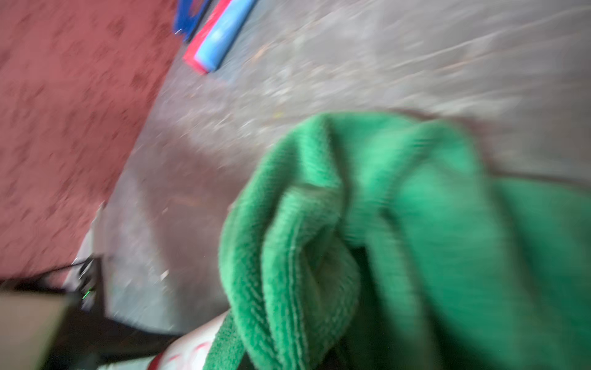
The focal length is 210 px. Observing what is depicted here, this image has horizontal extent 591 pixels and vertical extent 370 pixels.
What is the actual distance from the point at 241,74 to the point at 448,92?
0.21 m

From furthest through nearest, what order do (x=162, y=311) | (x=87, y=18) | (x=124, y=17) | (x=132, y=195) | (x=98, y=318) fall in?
(x=124, y=17), (x=87, y=18), (x=132, y=195), (x=162, y=311), (x=98, y=318)

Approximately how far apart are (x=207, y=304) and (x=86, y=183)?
0.60 m

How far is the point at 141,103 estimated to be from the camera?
552 millimetres

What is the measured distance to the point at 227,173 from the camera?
20.0 centimetres

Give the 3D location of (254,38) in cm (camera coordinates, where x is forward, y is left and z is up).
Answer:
(24.8, 4.4, 16.0)

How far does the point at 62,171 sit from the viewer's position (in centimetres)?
50.1

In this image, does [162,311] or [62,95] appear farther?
[62,95]

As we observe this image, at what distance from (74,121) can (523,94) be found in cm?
74.0

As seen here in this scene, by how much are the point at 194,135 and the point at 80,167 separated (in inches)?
18.42

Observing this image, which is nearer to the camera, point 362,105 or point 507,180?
point 507,180

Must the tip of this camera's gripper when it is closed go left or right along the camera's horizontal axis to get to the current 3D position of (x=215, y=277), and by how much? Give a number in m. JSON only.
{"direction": "left", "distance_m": 0.061}

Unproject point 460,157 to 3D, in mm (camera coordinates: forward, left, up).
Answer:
(79, -65, 9)

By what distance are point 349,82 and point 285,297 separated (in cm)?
12.6

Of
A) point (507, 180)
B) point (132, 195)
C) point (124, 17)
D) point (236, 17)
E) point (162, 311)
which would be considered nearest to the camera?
point (507, 180)

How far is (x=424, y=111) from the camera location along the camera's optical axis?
0.10m

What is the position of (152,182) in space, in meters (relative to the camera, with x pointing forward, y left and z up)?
(0.334, 0.224, -0.002)

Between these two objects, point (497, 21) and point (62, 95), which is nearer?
point (497, 21)

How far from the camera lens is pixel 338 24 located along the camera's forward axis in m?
0.16

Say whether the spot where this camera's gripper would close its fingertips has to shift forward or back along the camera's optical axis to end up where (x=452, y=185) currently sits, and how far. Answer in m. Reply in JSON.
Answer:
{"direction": "back", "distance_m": 0.019}

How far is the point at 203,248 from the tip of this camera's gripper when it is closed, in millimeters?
122

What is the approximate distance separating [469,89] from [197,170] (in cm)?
24.2

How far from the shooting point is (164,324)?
0.19 metres

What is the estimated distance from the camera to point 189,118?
0.31m

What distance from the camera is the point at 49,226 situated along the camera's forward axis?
0.52m

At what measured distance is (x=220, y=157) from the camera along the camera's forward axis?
0.22 metres

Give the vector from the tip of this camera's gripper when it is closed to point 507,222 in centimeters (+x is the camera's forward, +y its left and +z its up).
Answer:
(-2.7, -7.1, 3.8)
